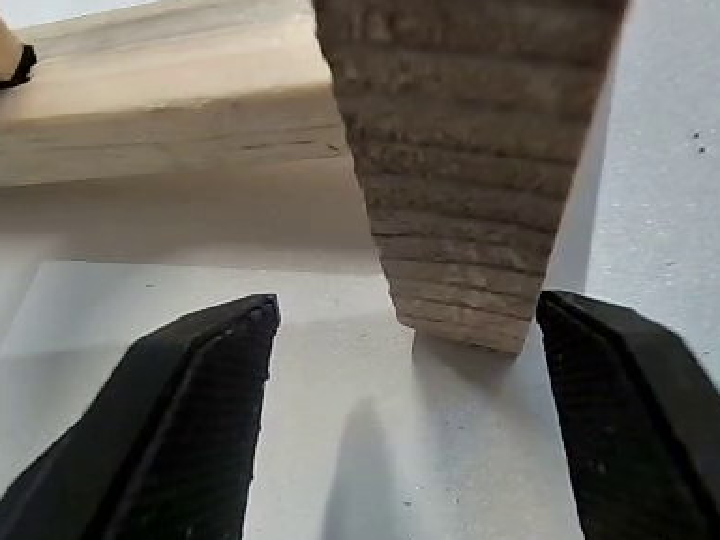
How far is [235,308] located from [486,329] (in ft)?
0.153

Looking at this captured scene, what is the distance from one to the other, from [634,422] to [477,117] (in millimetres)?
39

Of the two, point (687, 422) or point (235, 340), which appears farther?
point (235, 340)

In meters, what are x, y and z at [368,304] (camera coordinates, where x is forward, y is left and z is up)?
(0.124, -0.002, -0.008)

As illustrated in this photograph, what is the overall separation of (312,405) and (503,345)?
4.0 cm

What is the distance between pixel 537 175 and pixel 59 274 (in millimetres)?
121

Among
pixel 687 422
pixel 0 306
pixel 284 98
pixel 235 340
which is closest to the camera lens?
pixel 687 422

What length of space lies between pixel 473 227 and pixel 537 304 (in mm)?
21

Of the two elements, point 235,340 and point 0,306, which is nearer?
point 235,340

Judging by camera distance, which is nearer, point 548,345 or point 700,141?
point 548,345

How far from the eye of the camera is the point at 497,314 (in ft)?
0.321

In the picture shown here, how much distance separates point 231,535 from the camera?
80 mm

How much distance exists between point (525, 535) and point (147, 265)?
10.1cm

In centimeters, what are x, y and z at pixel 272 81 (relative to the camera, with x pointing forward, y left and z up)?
(10.7, 1.6, 3.5)

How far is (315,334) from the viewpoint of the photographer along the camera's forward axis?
0.123 m

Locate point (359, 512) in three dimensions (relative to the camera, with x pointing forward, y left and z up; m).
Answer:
(0.105, 0.000, -0.045)

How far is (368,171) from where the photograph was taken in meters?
0.072

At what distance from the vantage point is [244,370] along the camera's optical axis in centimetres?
8.4

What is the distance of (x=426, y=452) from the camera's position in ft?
0.352

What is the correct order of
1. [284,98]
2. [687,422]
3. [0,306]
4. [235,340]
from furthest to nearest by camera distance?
1. [0,306]
2. [284,98]
3. [235,340]
4. [687,422]

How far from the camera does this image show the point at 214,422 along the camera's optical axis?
2.90 inches

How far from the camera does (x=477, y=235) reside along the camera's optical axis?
0.077 meters

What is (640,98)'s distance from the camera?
131 millimetres
